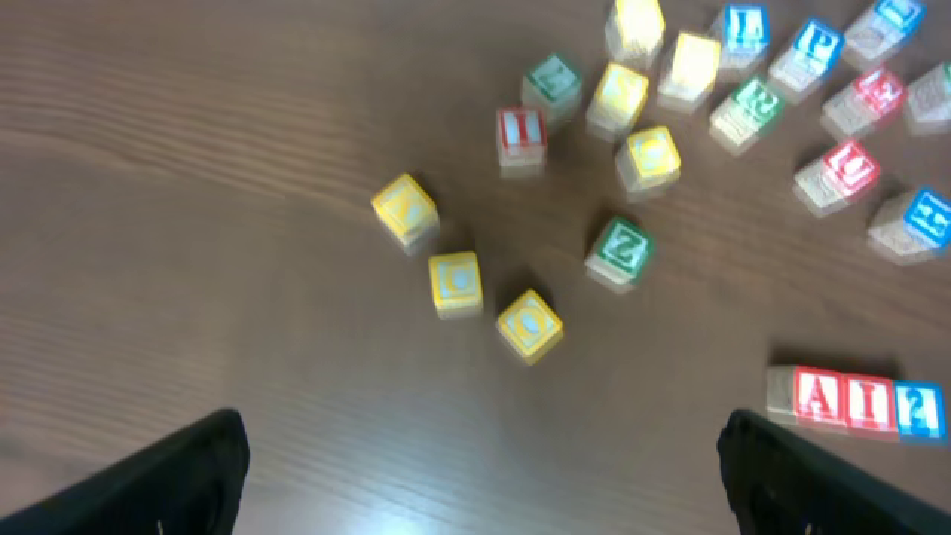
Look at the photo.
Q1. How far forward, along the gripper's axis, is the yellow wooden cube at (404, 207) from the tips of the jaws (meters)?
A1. It's 0.219 meters.

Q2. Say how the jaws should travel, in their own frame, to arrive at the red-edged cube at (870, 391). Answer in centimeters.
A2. In the end effector's own frame, reaching the red-edged cube at (870, 391) takes a move of 23.6 centimeters to the right, 12.2 centimeters down and 15.6 centimeters forward.

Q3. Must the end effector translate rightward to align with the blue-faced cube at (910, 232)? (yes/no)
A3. Yes.

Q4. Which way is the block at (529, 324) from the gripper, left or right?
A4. The answer is right.

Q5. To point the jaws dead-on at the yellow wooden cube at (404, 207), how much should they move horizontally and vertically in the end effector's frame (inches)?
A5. Shift 1.8 inches to the left and 1.1 inches down.

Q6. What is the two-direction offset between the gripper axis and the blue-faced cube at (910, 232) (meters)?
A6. To line the gripper up with the blue-faced cube at (910, 232) in its own frame, it should move 0.284 meters to the right and 0.046 meters down.

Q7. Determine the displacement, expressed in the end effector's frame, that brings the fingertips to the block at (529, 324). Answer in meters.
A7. In the end effector's own frame, reaching the block at (529, 324) takes a move of 0.031 meters to the right, 0.087 meters down and 0.176 meters forward.

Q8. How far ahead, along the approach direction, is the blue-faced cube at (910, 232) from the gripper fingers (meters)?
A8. Roughly 0.223 meters ahead of the tips.

